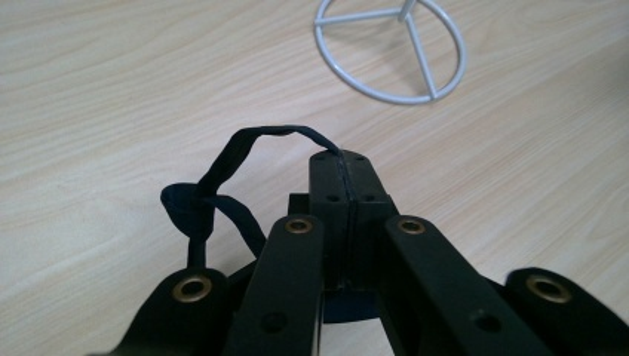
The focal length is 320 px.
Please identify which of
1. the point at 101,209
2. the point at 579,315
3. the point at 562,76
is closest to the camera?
the point at 579,315

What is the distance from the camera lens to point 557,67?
312mm

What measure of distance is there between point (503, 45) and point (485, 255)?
0.211 m

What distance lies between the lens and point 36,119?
0.203 m

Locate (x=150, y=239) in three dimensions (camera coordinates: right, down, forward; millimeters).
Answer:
(-97, 36, 189)

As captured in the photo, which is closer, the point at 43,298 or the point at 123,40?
the point at 43,298

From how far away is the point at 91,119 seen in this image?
0.686 feet

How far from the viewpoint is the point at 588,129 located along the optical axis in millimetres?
288

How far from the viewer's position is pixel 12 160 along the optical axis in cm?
19.1

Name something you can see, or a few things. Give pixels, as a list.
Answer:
- thin dark blue band (223, 159)

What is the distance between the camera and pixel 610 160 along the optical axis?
0.279m

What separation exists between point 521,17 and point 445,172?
0.218 m

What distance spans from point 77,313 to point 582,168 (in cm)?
37.4

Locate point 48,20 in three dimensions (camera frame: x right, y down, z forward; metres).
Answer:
(-0.192, -0.114, 0.231)

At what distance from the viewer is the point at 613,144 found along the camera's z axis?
28.7 centimetres

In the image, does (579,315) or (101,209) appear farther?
(101,209)

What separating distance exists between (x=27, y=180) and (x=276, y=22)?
20.6cm

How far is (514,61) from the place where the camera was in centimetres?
30.3
